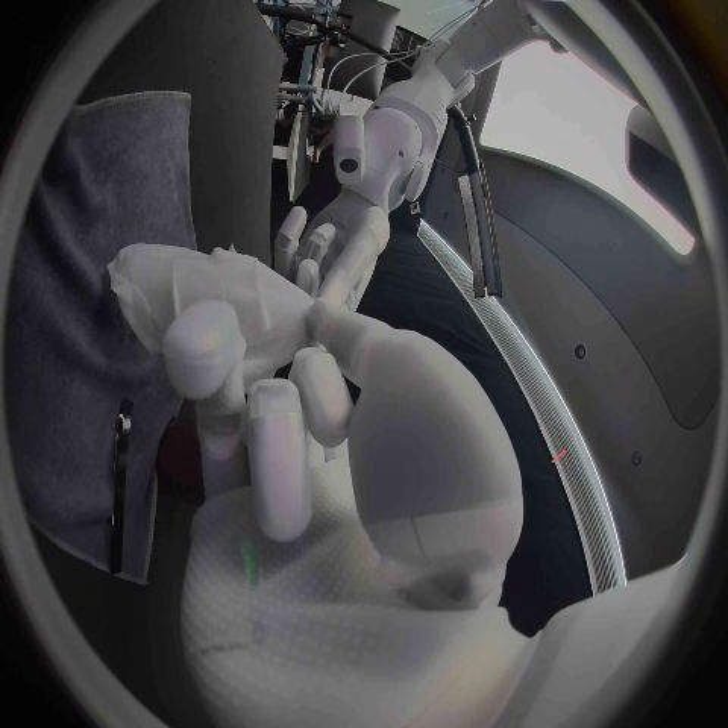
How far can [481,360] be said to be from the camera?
1.487 meters

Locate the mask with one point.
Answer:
(188, 279)

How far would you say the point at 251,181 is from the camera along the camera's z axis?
356 millimetres

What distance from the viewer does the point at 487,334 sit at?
5.692ft

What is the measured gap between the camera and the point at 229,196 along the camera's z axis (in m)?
0.282

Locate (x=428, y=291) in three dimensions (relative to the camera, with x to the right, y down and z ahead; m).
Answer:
(0.656, -0.540, 1.816)

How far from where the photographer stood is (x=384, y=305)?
5.000ft

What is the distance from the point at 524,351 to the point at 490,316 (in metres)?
0.446

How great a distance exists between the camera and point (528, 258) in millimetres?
1209

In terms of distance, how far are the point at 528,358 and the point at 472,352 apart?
1.608 ft

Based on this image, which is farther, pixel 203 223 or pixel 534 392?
pixel 534 392

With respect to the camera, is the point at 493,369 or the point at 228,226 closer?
the point at 228,226

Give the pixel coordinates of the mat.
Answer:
[85,244]

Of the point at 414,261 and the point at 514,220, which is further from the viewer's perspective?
the point at 414,261

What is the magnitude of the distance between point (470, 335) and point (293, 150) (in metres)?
1.776

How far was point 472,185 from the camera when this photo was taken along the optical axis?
543 millimetres

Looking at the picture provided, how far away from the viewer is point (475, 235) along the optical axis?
2.032 feet

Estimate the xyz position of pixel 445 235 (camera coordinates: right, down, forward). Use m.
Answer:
(1.078, -1.277, 2.233)

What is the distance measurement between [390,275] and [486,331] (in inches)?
40.41
